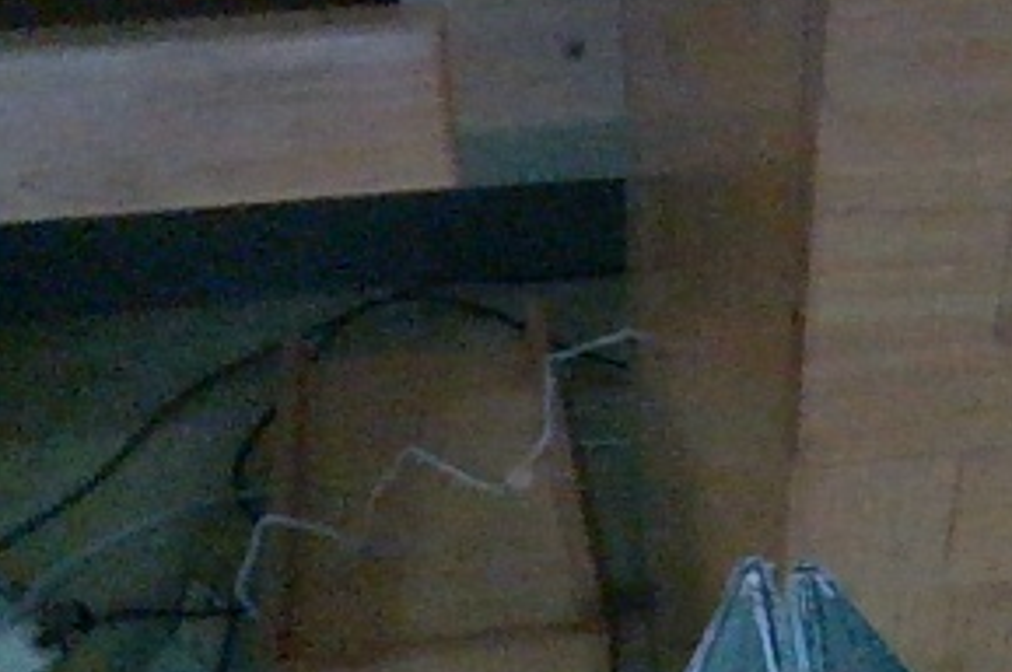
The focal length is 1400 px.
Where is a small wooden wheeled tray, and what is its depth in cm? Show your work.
Position in the image: (463, 617)
Edges: (277, 542), (583, 503)
Size in pixels = √((583 - 277)² + (542 - 503)²) = 308 px
Physical size ≈ 22.5 cm
Depth = focal length · physical size / size in pixels = 1400 · 22.5 / 308 = 102.3 cm
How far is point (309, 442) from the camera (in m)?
1.113
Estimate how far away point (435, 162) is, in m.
0.372
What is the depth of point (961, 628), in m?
0.516
